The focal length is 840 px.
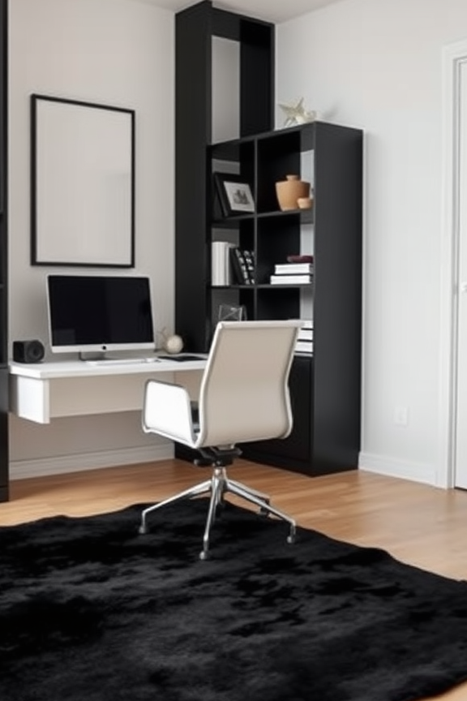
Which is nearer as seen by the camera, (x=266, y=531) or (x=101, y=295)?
(x=266, y=531)

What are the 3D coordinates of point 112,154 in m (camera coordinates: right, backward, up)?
(-0.74, -5.04, 1.19)

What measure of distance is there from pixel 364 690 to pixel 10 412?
2.73 m

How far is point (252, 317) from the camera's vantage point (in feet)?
17.5

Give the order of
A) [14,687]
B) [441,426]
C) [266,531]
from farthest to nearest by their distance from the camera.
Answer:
[441,426] > [266,531] > [14,687]

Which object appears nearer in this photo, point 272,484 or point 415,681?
point 415,681

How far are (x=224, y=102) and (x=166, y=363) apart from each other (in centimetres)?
204

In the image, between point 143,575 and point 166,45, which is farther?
point 166,45

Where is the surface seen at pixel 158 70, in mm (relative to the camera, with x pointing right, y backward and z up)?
(-477, -5268, 1783)

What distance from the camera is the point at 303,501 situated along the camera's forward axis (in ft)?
13.7

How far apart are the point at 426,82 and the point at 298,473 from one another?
2.28 m

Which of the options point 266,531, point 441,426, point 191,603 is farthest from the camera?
point 441,426

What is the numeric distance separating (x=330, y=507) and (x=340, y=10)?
2.97 meters

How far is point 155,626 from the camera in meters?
2.58

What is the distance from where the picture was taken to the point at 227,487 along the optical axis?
3660 mm

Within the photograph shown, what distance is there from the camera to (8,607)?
272cm

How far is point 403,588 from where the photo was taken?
2913 mm

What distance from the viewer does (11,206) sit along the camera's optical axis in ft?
15.3

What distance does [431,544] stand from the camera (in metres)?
3.48

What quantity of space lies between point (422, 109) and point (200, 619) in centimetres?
310

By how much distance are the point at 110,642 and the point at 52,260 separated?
2.80 m

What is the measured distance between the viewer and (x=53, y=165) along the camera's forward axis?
15.7 ft

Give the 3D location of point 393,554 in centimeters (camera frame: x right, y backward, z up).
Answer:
(62, -334, -79)
